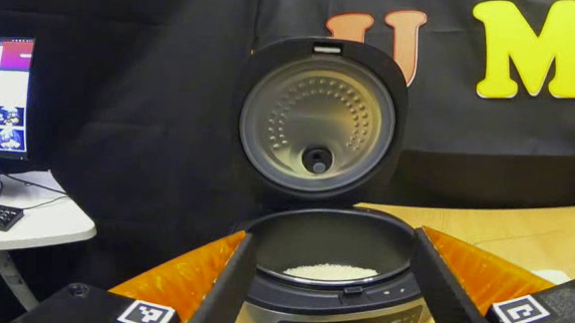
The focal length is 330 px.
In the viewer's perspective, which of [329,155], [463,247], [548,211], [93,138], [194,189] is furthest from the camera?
[194,189]

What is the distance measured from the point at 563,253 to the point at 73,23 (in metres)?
1.28

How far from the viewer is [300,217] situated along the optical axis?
364 millimetres

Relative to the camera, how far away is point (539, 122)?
58.0cm

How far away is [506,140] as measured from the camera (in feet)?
2.09

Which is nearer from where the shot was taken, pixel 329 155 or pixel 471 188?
pixel 329 155

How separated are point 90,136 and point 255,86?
73.8cm

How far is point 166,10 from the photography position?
828mm

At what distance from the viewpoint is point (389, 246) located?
322 millimetres

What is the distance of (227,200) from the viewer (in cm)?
106.8

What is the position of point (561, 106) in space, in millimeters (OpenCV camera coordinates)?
(645, -116, 536)

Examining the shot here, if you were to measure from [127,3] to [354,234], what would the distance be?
900 mm

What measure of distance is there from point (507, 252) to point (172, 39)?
1.06m

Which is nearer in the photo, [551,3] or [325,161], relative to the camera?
[325,161]

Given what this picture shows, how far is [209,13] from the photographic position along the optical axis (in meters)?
0.91

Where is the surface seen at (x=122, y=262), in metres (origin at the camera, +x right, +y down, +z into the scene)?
(-0.549, 0.400, 0.905)

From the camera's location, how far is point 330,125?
36.9cm

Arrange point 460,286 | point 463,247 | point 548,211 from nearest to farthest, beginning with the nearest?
point 460,286
point 463,247
point 548,211

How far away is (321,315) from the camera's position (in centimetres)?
20.0

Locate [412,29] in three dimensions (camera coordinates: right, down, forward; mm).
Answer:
(331, -397, 733)

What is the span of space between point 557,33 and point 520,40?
0.10 meters

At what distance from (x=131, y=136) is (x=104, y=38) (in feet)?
1.09
